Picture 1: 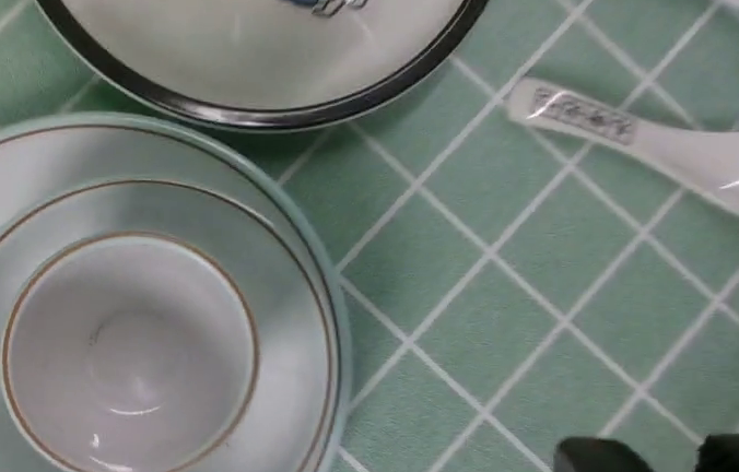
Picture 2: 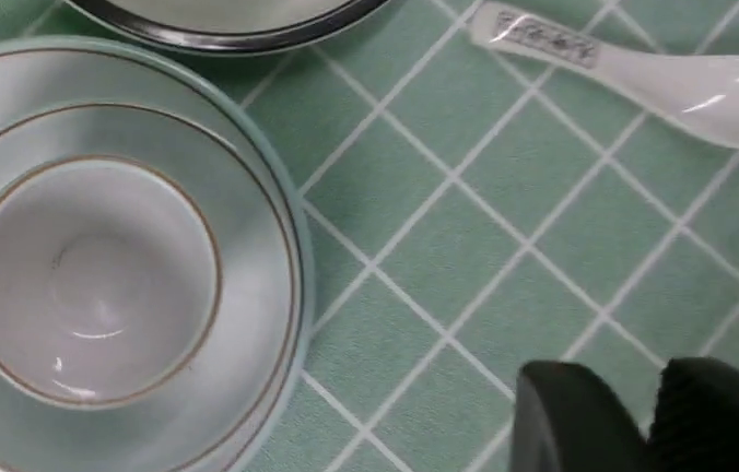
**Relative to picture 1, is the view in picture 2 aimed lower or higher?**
lower

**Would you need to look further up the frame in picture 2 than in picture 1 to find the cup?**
yes

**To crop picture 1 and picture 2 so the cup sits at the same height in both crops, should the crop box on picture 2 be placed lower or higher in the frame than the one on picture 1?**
higher

